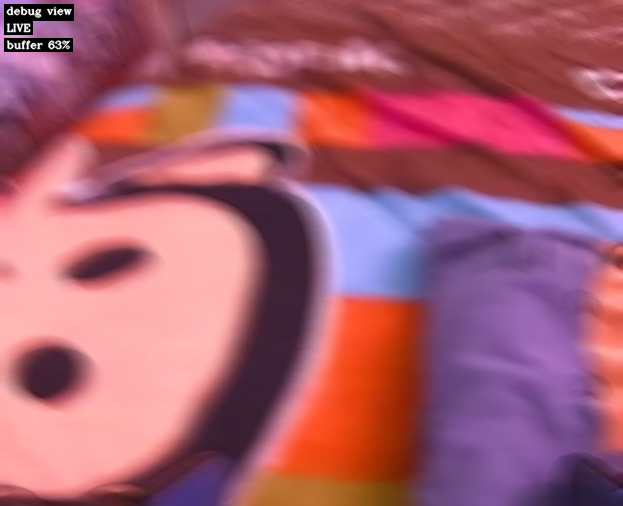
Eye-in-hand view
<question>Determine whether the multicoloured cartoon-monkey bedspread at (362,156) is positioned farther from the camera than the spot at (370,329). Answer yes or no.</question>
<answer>Yes.</answer>
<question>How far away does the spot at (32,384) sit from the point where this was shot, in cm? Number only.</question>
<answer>20.2</answer>
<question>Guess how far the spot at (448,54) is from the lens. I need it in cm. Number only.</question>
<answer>45.2</answer>
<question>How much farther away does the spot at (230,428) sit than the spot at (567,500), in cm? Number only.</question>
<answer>7.4</answer>
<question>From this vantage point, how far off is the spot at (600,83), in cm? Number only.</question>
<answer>40.9</answer>
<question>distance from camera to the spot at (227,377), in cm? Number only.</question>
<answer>20.1</answer>
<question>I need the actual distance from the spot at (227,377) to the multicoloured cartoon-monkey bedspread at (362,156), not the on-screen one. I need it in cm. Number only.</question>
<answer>18.2</answer>
